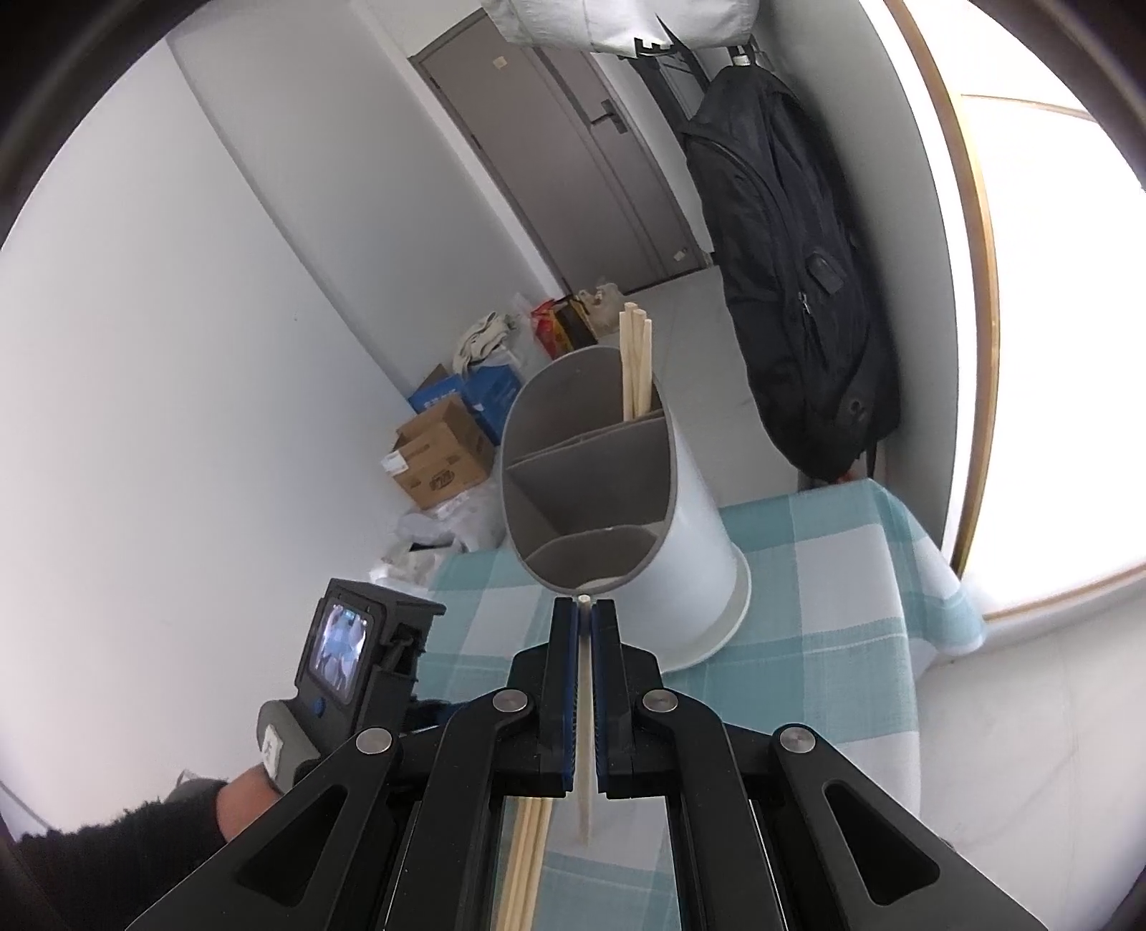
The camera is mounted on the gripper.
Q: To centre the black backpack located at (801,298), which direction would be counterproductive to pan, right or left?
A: left
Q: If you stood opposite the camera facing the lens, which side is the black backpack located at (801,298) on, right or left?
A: left
